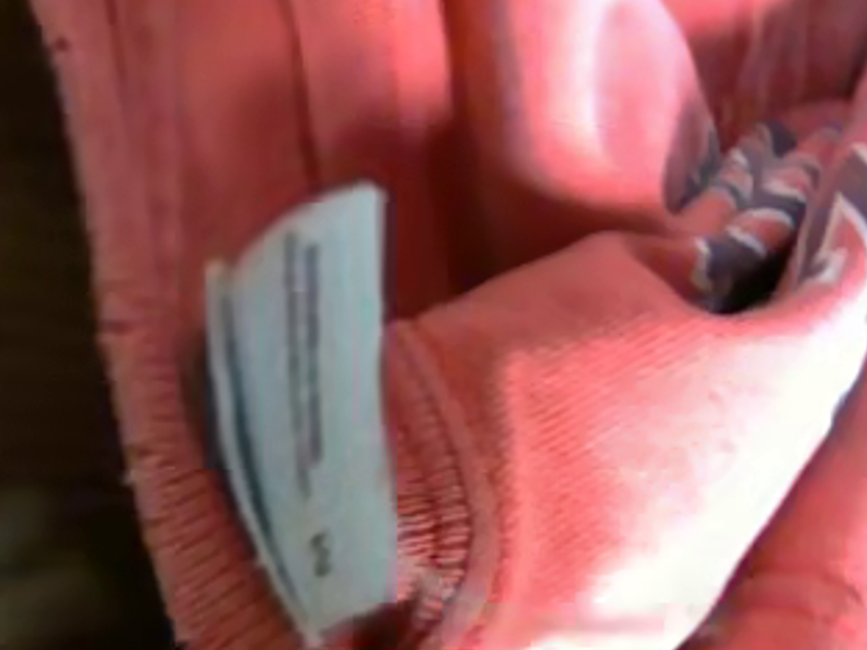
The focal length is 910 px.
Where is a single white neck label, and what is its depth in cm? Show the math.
Pixel: (309, 412)
Edge pixels: (210, 419), (382, 413)
Apparent size = sqrt((382 - 210)^2 + (419 - 413)^2) = 172 px
Real size: about 1.6 cm
Depth = focal length * real size / apparent size = 910 * 1.6 / 172 = 8.5 cm
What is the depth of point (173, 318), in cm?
9.1
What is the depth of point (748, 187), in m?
0.133
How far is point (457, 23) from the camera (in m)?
0.102
